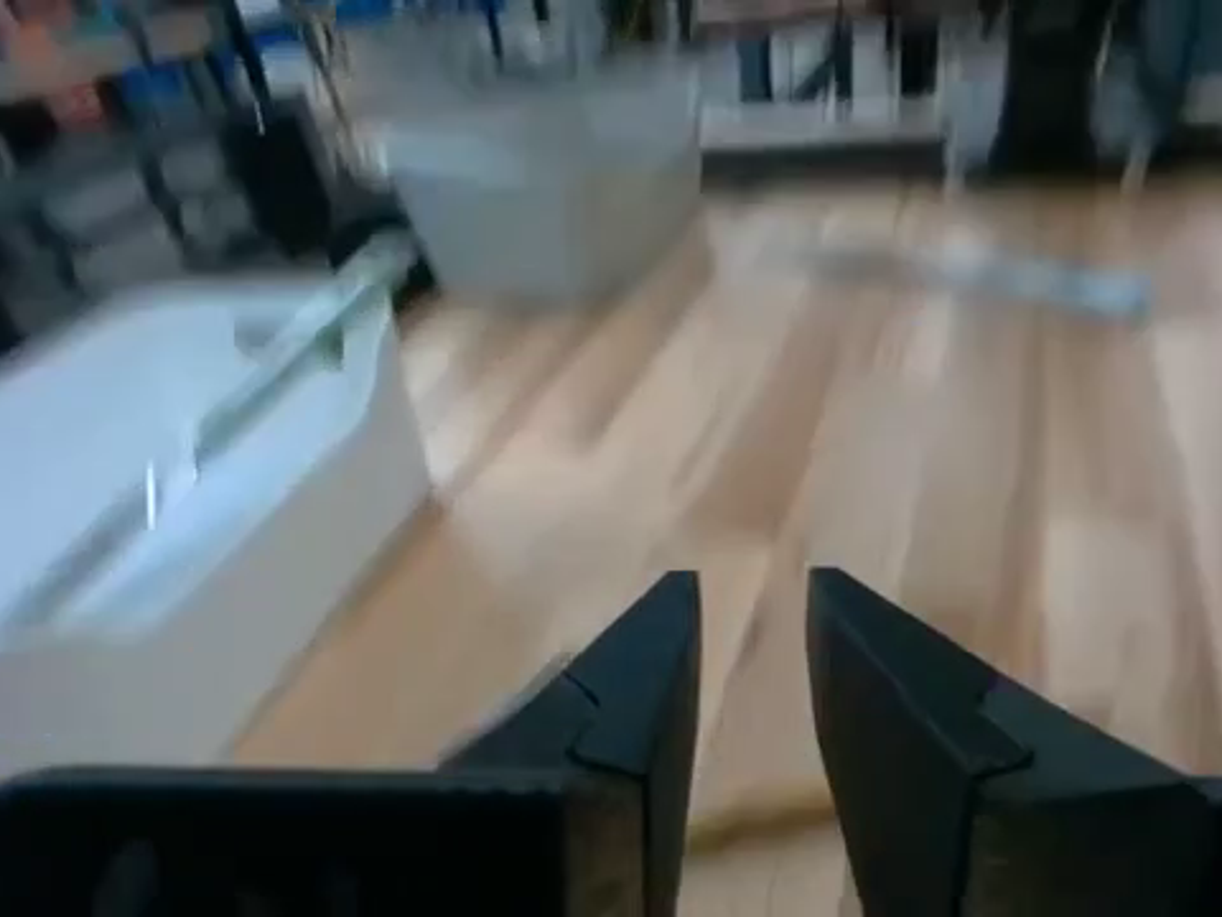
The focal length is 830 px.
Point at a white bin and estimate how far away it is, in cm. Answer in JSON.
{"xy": [548, 174], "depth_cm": 44.3}
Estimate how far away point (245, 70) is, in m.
3.77
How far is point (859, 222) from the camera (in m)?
0.53
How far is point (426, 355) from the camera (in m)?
0.46
